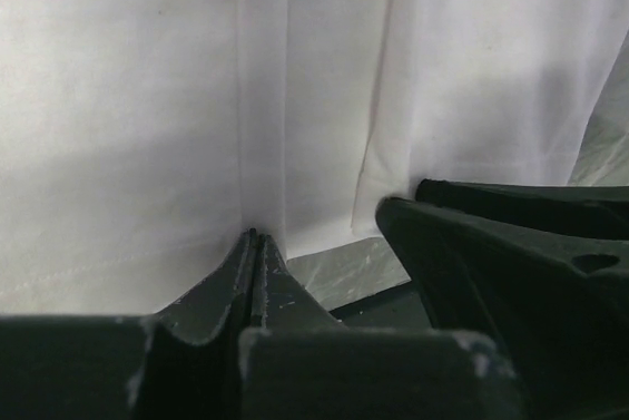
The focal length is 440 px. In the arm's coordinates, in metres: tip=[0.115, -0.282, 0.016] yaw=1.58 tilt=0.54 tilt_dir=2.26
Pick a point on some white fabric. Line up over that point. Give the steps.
White fabric: pixel (153, 88)
Going straight down, the gripper lands at: (256, 238)
Gap right in the picture ≈ -0.027 m
Gap up in the picture ≈ 0.057 m
Picture right, in the arm's axes = (cos(yaw), sin(yaw)) = (cos(1.58), sin(1.58)) = (-0.009, 1.000)
Picture up, in the arm's axes = (-sin(yaw), cos(yaw)) = (-1.000, -0.009)
Move = gap right × picture right + gap up × picture up = -0.027 × (-0.009, 1.000) + 0.057 × (-1.000, -0.009) = (-0.057, -0.028) m
New position = tip + move = (0.115, -0.282) + (-0.057, -0.028) = (0.058, -0.310) m
Distance to move = √((-0.057)² + (-0.028)²) = 0.064 m
Lined up before moving (within 0.02 m)? 0.064 ≥ 0.02, so no
